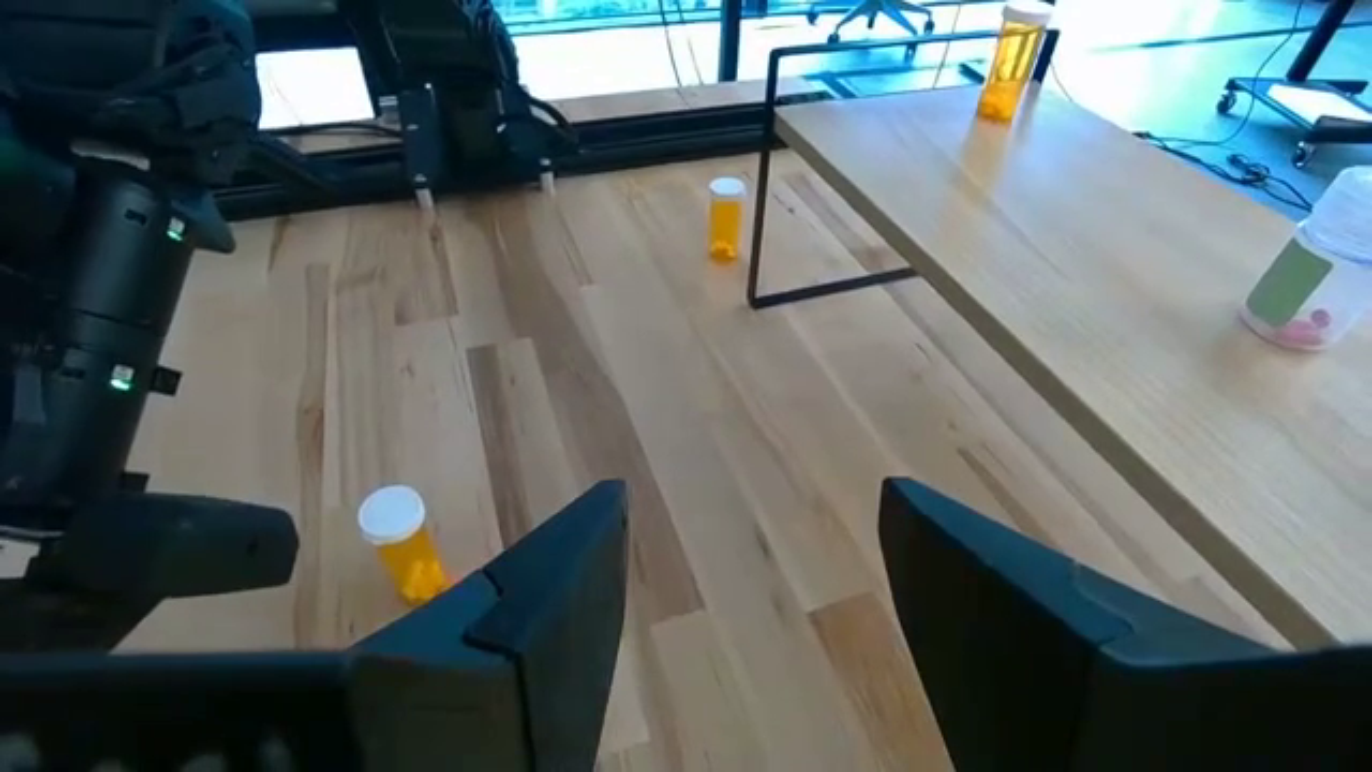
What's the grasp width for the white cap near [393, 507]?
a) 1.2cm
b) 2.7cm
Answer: b) 2.7cm
